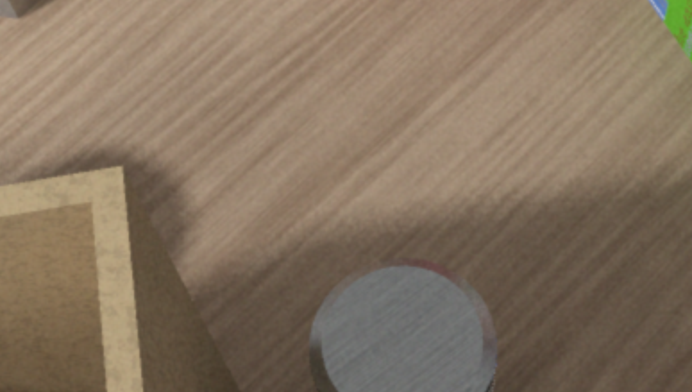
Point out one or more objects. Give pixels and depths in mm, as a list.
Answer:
- can (406,385): 381 mm

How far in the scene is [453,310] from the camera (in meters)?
0.389

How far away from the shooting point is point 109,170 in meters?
0.318

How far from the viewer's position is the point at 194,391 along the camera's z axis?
37.5 centimetres

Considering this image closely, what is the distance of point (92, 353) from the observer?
40.9cm

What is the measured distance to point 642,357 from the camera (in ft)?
1.695
